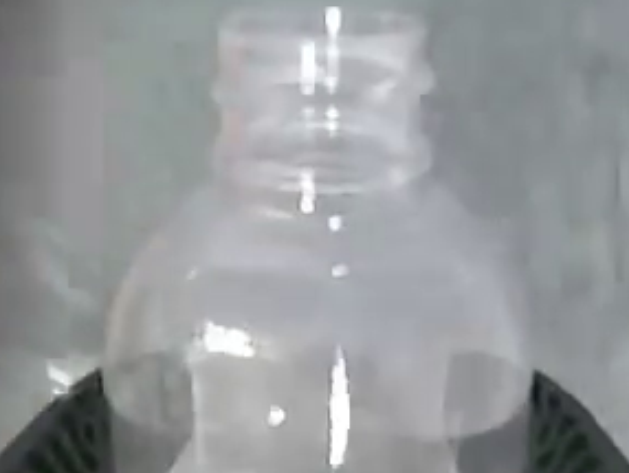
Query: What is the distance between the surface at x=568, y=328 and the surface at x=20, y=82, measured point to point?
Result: That's roughly 14.6 centimetres.
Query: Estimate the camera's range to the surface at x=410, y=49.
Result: It's roughly 24.1 centimetres from the lens.
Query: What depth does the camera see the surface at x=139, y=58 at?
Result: Maybe 23.1 centimetres.
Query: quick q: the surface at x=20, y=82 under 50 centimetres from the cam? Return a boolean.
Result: true
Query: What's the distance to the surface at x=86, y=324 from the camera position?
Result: It's 23.3 centimetres away.
